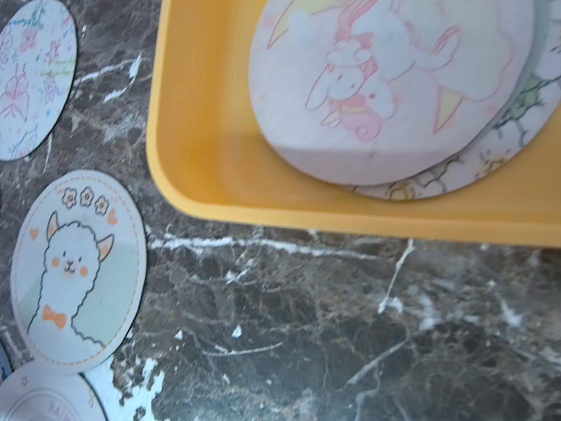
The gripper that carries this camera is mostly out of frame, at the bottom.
Is the pink coaster at column 393, row 40 beyond where the jaws end up after a 0.28 m advance along their pointing direction? Return a boolean. -> false
Looking at the image, how far left or right of the fingertips is the pink coaster at column 393, row 40 in m? Tell me briefly. -> Estimate: 0.073 m right.
My hand camera: how far up or down to the pink coaster at column 393, row 40 from my aim in m? Answer in a sentence. -> Moving 0.089 m up aligns it.
